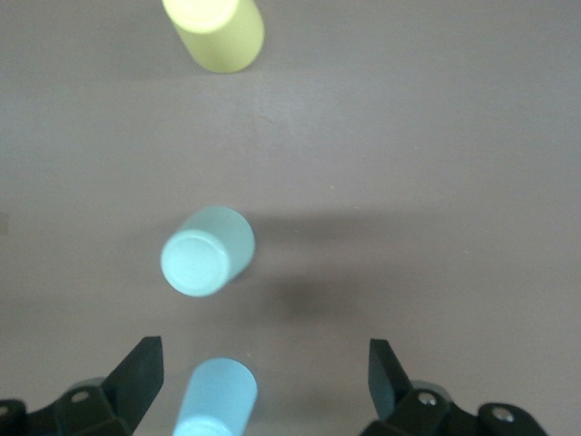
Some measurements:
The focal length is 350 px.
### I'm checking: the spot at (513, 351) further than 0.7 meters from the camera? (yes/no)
No

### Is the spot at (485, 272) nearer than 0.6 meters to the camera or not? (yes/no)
Yes

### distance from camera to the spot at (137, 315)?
0.378 meters

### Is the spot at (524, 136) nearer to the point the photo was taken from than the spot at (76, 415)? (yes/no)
No

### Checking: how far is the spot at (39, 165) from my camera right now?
0.354 meters

